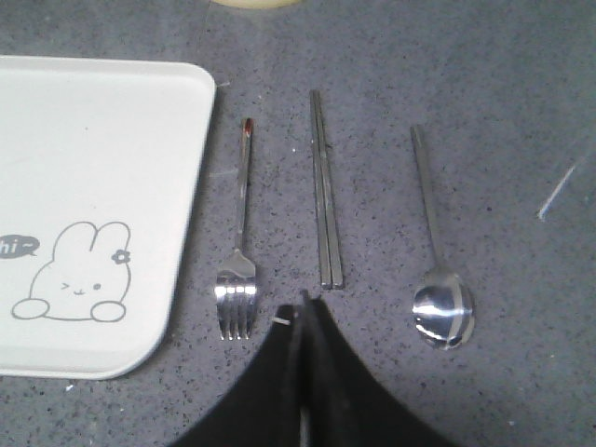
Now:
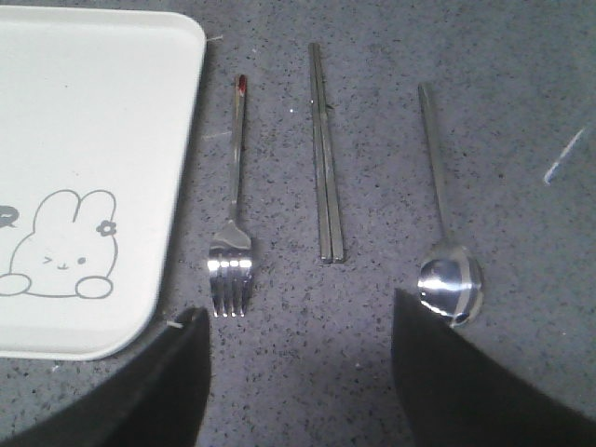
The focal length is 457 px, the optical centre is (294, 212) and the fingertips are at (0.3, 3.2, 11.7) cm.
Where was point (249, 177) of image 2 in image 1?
[254, 209]
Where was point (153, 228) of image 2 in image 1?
[164, 257]
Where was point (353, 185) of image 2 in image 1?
[351, 217]
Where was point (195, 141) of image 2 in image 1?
[204, 177]
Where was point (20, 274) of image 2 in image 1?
[39, 299]
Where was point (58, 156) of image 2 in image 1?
[77, 191]
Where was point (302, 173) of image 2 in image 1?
[303, 206]
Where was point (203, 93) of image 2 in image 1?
[213, 134]
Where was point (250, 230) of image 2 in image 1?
[255, 258]
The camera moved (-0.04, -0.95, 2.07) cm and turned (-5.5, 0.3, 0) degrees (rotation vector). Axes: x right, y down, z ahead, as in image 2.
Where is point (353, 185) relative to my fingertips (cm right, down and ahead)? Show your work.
Match in image 1: (351, 217)
Lens distortion: small
Corrected for the turn = (351, 217) rotated by (5.5, -0.3, 0) degrees = (349, 173)
Parallax in y = 173 - 185 = -12 px
Pixels from centre = 173 - 212 = -39 px
Depth = (focal length * move down - pixels from centre * move ahead) / parallax = (457 * (-0.95) - (-39) * 2.07) / (-12) = (-434.15 - (-80.73)) / (-12) = -353.42 / (-12) = 29.5 cm
Right of the camera = (x - centre x) * depth / focal length = (353 - 294) * 29.5 / 457 = 3.8 cm
Down from the camera = (y - centre y) * depth / focal length = (185 - 212) * 29.5 / 457 = -1.7 cm
From the fingertips = (right, down, depth) - fingertips = (3.8, -1.7, 29.5) - (0.3, 3.2, 11.7) = (3.5, -4.9, 17.8) cm
Between the fingers? no
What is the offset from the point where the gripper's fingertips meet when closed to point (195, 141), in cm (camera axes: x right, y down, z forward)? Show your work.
Match in image 1: (204, 177)
Lens distortion: small
Corrected for the turn = (204, 177) rotated by (5.5, -0.3, 0) degrees = (200, 132)
Parallax in y = 132 - 141 = -9 px, too small to triangulate
Estimated depth ≈ 31.7 cm
Right of the camera = (x - centre x) * depth / focal length = (195 - 294) * 31.7 / 457 = -6.9 cm
Down from the camera = (y - centre y) * depth / focal length = (141 - 212) * 31.7 / 457 = -4.9 cm
From the fingertips = (right, down, depth) - fingertips = (-6.9, -4.9, 31.7) - (0.3, 3.2, 11.7) = (-7.2, -8.1, 20.0) cm
Between the fingers? no
